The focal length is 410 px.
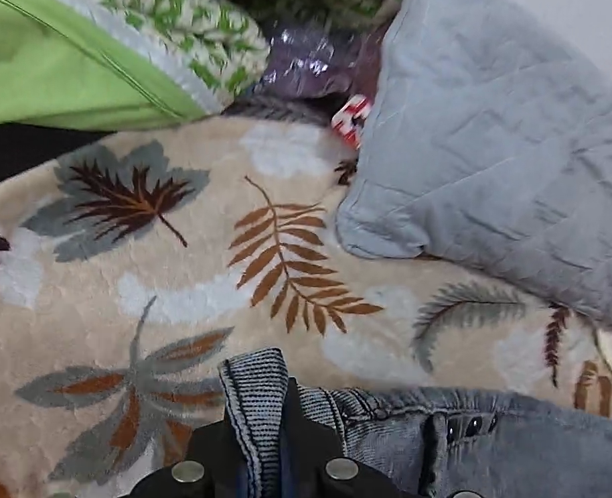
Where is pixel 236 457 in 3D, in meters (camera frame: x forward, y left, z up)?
(0.086, 0.015, -0.048)

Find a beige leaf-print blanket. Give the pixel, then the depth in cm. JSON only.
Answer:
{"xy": [3, 293], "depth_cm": 24.1}

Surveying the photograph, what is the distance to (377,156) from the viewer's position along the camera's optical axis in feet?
1.328

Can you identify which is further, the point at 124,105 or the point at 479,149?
the point at 479,149

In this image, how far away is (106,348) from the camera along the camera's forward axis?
25.6cm

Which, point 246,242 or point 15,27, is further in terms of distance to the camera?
point 246,242

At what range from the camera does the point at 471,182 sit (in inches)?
15.70

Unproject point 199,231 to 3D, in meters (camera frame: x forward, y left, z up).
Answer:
(0.345, 0.091, 0.016)

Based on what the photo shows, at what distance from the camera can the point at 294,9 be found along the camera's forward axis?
0.494 meters

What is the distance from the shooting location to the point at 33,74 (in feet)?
0.827

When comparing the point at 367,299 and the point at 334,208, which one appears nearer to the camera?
the point at 367,299

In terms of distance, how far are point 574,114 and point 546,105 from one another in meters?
0.061

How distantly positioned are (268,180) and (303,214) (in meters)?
0.049

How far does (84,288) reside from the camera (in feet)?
0.897

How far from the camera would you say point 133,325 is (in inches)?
10.79

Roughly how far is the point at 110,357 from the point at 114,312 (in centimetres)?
3.6

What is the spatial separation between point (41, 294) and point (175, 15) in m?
0.274

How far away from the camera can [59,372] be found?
0.231 meters
